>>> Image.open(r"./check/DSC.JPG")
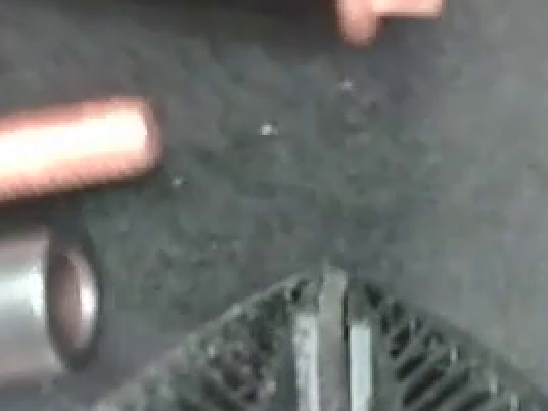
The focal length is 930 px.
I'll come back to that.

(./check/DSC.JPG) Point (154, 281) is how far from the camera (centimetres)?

roughly 14.5 cm

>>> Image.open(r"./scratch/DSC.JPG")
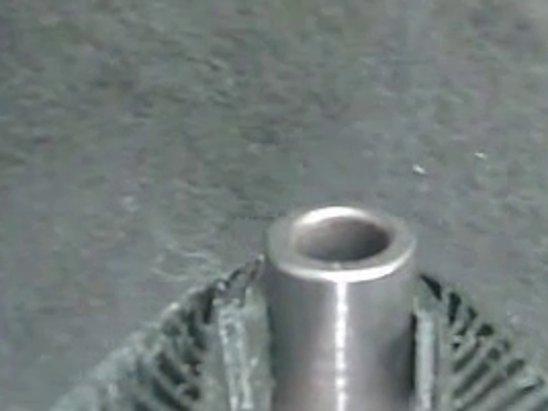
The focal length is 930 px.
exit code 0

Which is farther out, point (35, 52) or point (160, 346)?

point (35, 52)

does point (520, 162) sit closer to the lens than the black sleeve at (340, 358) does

nope

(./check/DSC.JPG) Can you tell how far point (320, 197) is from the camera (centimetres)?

roughly 13.7 cm

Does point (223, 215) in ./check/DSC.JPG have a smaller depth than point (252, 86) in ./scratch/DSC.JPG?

yep

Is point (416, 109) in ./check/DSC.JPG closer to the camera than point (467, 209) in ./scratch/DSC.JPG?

yep

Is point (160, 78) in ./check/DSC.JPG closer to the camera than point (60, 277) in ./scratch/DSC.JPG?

yep

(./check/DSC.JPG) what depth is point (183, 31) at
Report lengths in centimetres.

roughly 13.0 cm

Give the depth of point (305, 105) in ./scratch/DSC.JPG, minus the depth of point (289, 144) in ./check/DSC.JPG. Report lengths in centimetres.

2.9 cm

